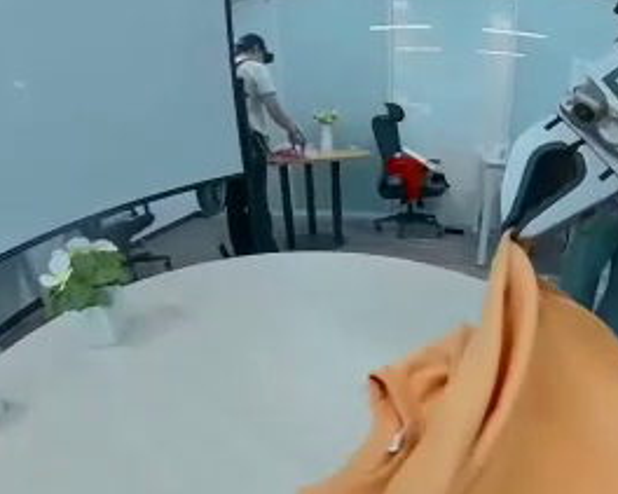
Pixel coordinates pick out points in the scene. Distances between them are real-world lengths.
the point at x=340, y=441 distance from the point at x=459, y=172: 344.2 centimeters.
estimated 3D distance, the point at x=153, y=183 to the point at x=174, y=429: 93.6 centimeters.
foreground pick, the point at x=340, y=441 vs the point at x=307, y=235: The point at x=340, y=441.
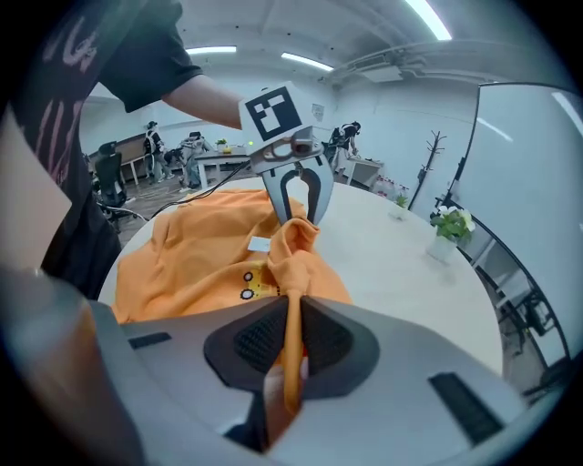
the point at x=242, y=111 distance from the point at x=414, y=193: 318.7 centimeters.
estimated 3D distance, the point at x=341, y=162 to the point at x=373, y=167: 100.7 centimeters.
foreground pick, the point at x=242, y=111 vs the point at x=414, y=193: The point at x=242, y=111.
